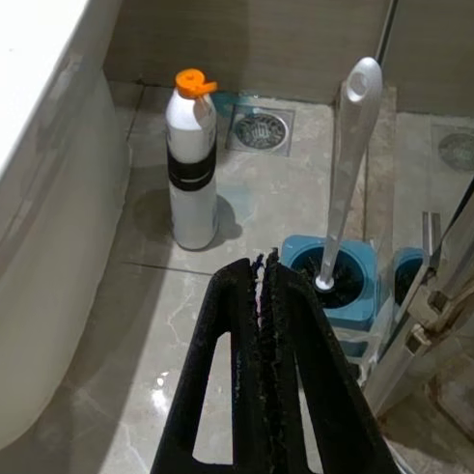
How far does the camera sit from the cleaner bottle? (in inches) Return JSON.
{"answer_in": 26.8}

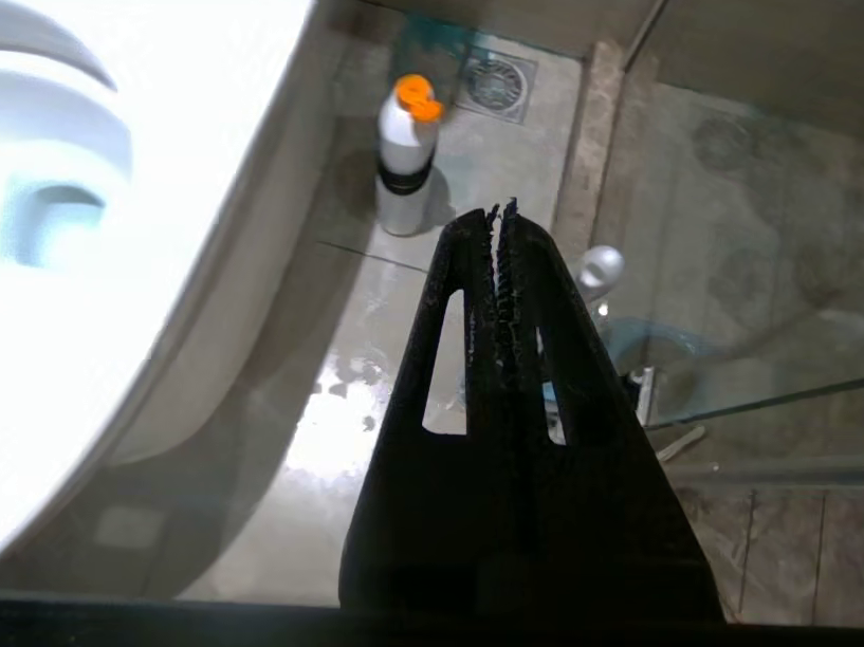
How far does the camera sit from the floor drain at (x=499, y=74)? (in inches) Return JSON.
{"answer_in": 37.1}

